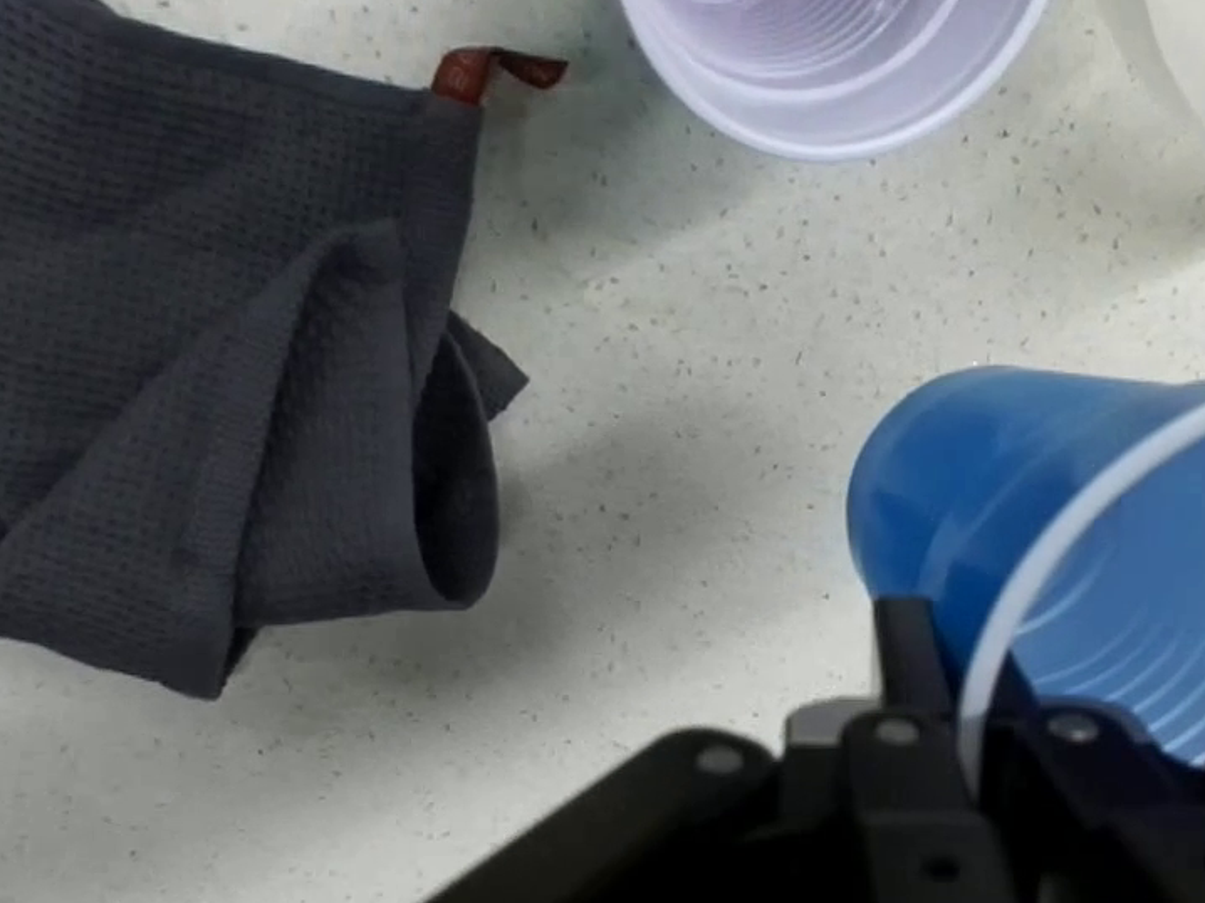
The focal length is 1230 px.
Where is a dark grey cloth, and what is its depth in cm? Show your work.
Position in the image: (135, 222)
Edge pixels: (78, 658), (240, 50)
Span in the image = √((240 - 78)² + (658 - 50)²) = 629 px
True span ≈ 17.8 cm
Depth = focal length × true span / span in the image = 1230 × 17.8 / 629 = 34.8 cm
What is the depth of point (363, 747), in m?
0.45
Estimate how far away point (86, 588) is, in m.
0.35
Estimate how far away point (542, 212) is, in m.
0.37
